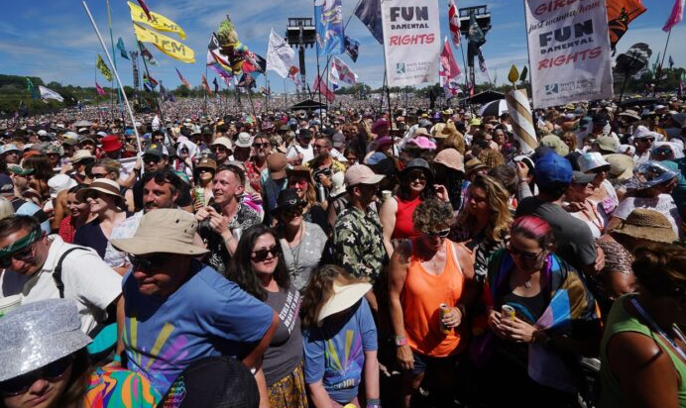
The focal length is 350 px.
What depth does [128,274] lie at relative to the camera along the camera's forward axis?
2.08 metres

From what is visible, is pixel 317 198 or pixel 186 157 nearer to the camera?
pixel 317 198

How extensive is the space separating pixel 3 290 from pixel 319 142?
195 inches

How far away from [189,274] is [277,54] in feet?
43.7

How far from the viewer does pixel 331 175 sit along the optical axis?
5.26 metres

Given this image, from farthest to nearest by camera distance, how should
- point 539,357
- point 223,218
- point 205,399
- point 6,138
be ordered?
point 6,138, point 223,218, point 539,357, point 205,399

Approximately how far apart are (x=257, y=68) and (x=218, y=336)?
17211 millimetres

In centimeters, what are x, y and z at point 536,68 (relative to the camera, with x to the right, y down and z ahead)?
(266, -188, 499)

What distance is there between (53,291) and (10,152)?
8.14 metres

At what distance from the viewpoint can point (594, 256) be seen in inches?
106

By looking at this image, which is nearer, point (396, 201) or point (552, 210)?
point (552, 210)

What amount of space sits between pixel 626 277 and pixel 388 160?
9.90ft

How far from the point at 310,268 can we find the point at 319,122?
1784 centimetres

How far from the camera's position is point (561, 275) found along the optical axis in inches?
92.1

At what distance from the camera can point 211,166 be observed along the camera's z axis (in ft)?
16.1

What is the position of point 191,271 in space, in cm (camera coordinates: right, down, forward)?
(-85, 38, 196)

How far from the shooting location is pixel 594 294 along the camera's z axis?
9.33 ft

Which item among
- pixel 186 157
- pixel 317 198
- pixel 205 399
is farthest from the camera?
pixel 186 157

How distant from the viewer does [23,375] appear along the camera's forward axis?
1304 mm

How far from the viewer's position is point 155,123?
1823cm

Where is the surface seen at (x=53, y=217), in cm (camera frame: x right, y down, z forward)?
(-383, 17, 446)

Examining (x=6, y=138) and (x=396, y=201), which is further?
(x=6, y=138)

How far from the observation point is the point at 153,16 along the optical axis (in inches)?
255
